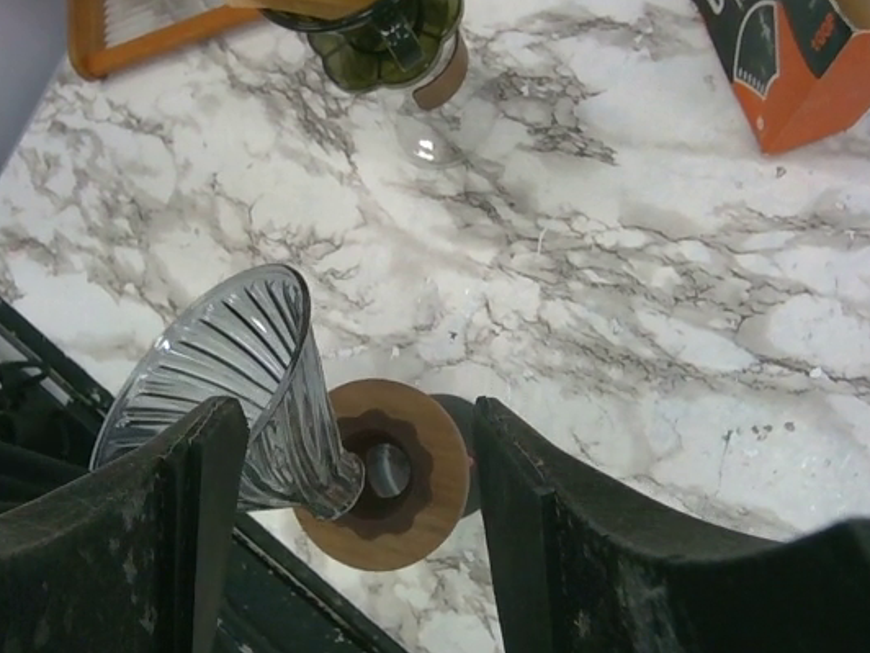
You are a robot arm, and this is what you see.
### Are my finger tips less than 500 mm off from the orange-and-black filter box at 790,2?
yes

